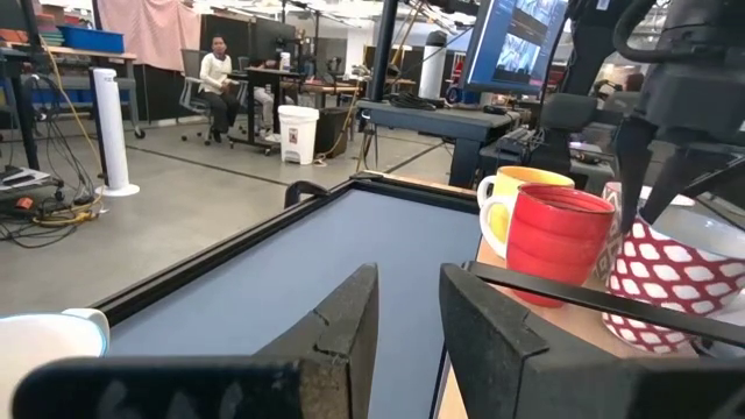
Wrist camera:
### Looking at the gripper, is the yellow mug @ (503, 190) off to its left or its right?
Right.

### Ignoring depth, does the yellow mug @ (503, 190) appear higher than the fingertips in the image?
Yes.

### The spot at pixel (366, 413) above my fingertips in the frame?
No.

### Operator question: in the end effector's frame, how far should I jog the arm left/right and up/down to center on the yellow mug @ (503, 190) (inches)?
Shift 5.4 inches right and 2.7 inches down.

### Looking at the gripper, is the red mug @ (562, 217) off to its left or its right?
Right.

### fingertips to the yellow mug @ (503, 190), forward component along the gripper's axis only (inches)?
The yellow mug @ (503, 190): 12.7 inches.

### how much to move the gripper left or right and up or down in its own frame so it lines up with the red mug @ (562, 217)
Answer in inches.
It's 6.2 inches right and 2.5 inches down in the gripper's frame.

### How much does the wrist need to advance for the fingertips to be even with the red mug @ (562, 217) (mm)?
222 millimetres more.

